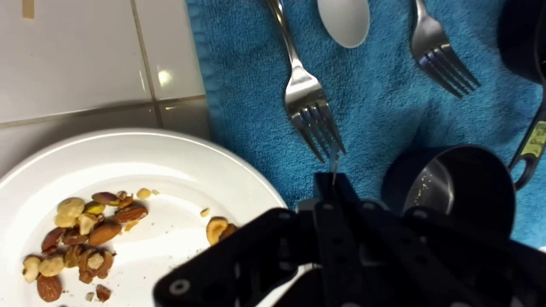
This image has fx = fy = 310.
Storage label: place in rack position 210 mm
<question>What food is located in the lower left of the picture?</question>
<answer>Mixed nuts</answer>
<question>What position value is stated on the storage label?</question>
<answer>210 mm</answer>
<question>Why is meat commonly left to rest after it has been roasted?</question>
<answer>Resting allows the juices to redistribute, so that the meat remains moist when it is carved.</answer>
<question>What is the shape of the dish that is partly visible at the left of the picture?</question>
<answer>The dish is round.</answer>
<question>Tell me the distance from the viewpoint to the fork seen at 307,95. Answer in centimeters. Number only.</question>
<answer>21.9</answer>
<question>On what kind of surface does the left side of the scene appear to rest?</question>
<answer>The left side shows a surface of pale tiles separated by grout lines.</answer>
